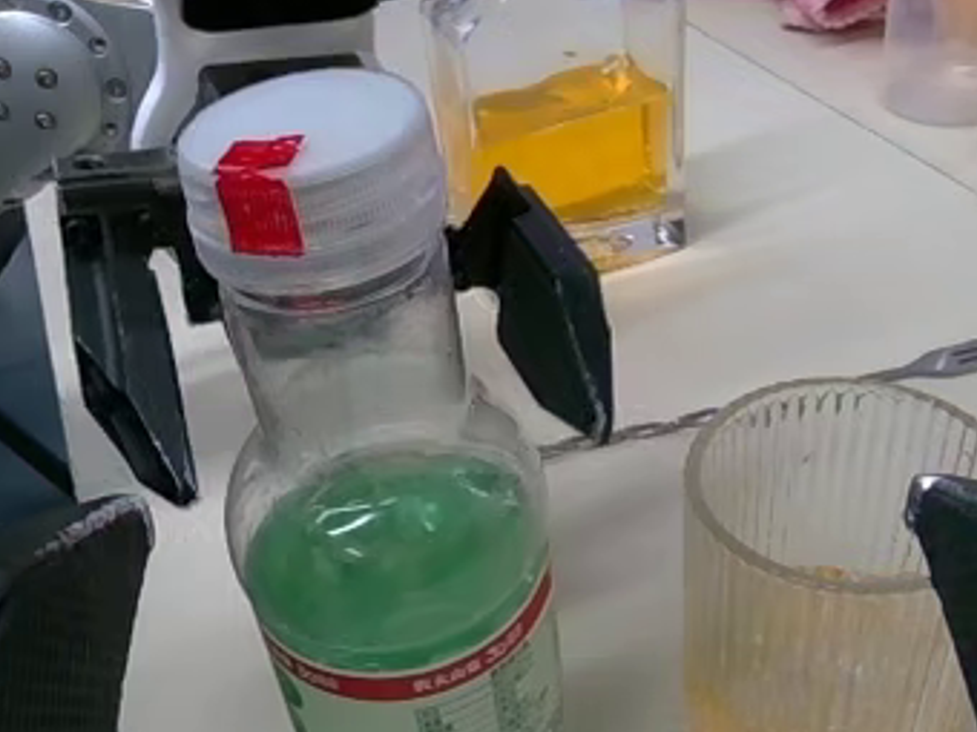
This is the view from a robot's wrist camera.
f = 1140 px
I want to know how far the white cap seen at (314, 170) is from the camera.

About 0.15 meters

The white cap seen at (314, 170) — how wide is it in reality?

About 0.04 meters

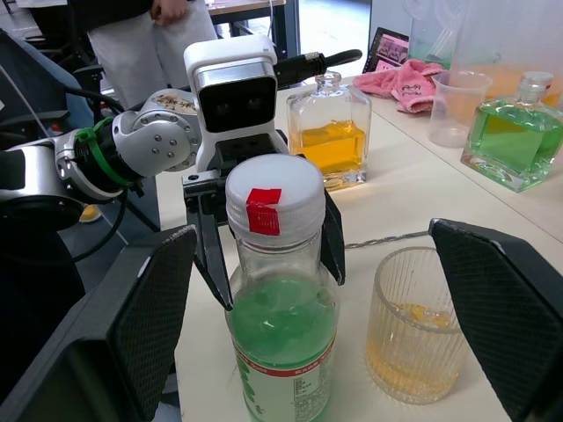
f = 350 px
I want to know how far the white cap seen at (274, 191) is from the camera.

About 0.12 meters

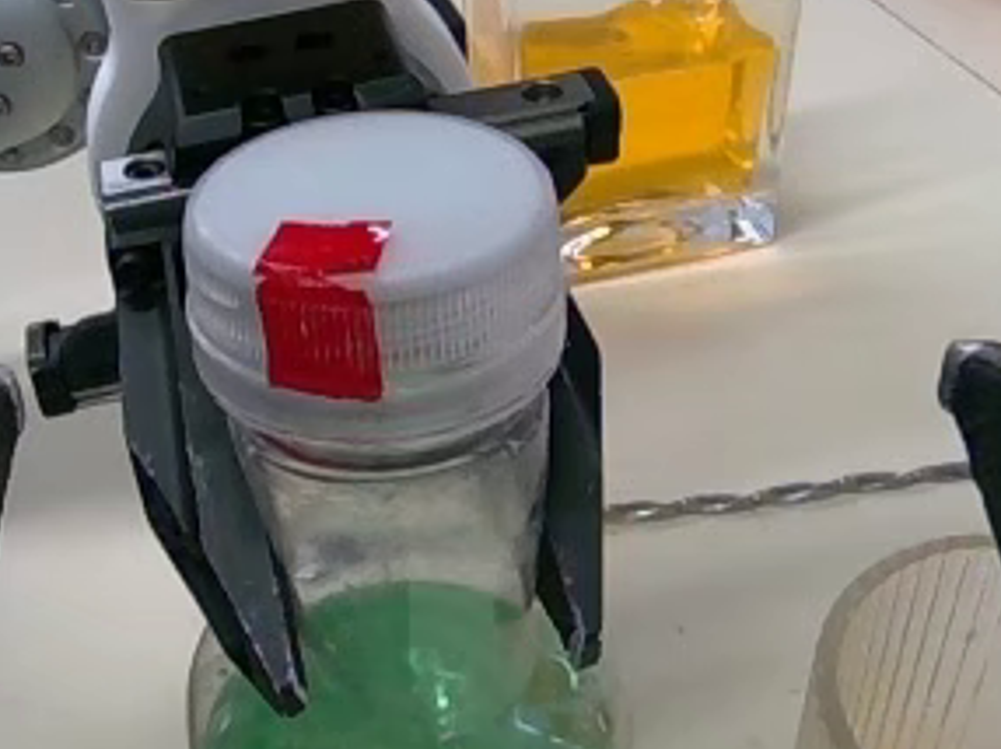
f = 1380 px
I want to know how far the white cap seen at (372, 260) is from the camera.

About 0.12 meters

